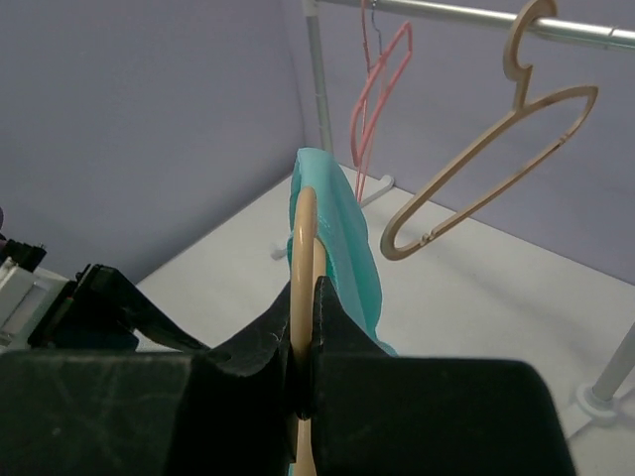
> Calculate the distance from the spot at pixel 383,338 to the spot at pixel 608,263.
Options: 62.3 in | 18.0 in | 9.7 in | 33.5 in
18.0 in
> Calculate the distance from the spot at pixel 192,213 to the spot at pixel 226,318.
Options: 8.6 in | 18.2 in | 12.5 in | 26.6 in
12.5 in
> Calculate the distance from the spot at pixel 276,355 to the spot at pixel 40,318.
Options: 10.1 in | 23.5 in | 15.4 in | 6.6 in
10.1 in
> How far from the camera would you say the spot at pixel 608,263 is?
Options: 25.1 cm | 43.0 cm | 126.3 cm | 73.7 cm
73.7 cm
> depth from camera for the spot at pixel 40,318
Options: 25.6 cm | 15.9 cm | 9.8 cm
25.6 cm
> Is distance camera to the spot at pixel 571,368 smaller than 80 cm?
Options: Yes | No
Yes
